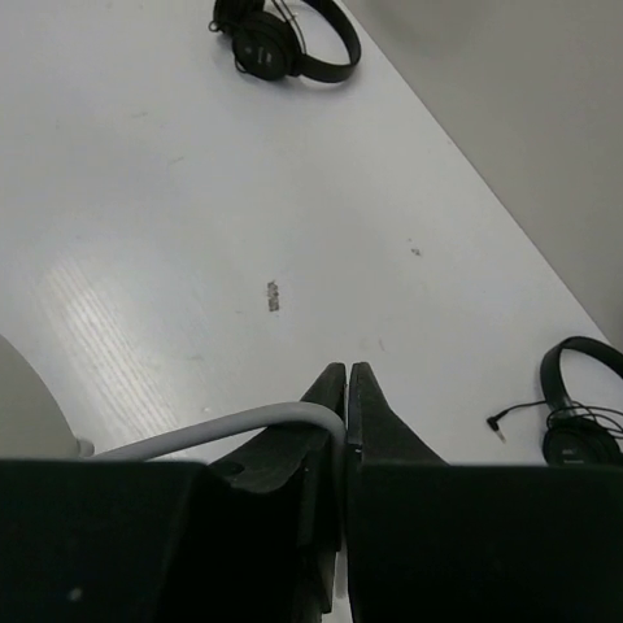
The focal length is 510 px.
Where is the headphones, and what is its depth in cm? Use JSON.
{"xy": [269, 51], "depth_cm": 54.8}
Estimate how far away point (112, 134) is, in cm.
50.4
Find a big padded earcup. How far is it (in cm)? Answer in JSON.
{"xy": [574, 440], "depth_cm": 47.4}
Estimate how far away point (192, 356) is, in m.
0.446
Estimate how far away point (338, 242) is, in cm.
53.4
